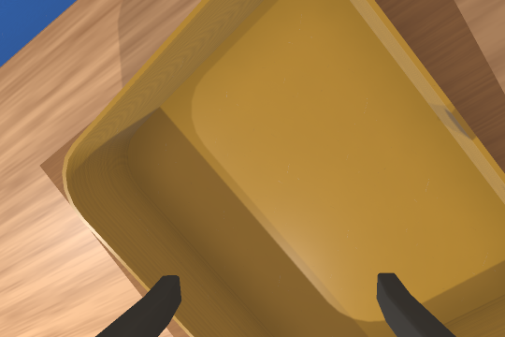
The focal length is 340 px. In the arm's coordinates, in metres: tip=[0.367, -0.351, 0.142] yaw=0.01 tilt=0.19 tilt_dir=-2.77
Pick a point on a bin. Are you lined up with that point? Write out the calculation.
Bin: pixel (311, 183)
Going straight down, the gripper lands at: (308, 203)
Error right in the picture ~ 0.003 m
Error up in the picture ~ 0.018 m
Picture right, in the arm's axes = (cos(yaw), sin(yaw)) = (cos(0.01), sin(0.01)) = (1.000, 0.010)
Picture up, in the arm's axes = (-sin(yaw), cos(yaw)) = (-0.010, 1.000)
Move = error right * picture right + error up * picture up = 0.003 * (1.000, 0.010) + 0.018 * (-0.010, 1.000) = (0.003, 0.018) m
Goal = tip + move = (0.367, -0.351) + (0.003, 0.018) = (0.370, -0.333) m
Distance to move = sqrt(0.003**2 + 0.018**2) = 0.018 m
Lined up (within 0.02 m)? 0.018 < 0.02, so yes
